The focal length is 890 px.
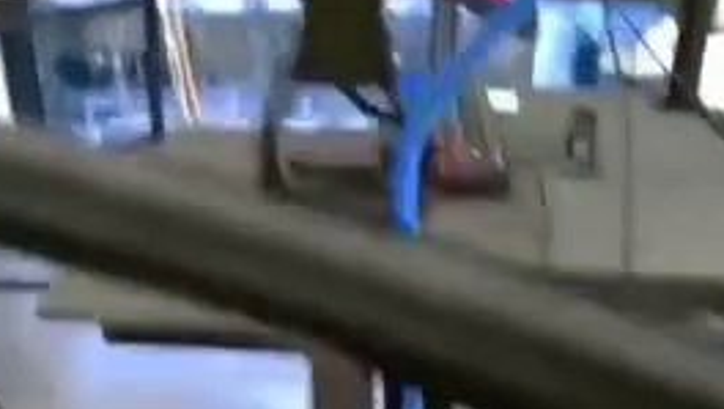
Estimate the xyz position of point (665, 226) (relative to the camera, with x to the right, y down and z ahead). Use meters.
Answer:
(0.306, 0.024, 0.912)

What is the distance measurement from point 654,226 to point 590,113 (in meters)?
0.264

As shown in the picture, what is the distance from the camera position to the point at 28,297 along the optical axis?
273.9 cm

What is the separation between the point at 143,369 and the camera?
93.82 inches

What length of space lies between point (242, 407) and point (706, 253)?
158.9 cm

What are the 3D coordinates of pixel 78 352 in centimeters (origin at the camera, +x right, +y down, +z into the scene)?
(-80.2, 41.8, 244.3)

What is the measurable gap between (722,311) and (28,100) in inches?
113.72

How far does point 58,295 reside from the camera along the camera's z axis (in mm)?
907

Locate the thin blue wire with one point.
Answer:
[412,407]

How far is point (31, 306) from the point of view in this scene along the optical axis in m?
2.684

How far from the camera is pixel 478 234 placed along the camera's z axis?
0.881m

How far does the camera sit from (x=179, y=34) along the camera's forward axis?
309.9cm

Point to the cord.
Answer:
[401,223]

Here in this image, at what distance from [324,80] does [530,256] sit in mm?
451

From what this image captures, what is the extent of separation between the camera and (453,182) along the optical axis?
95.5 centimetres

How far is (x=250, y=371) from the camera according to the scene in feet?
7.860
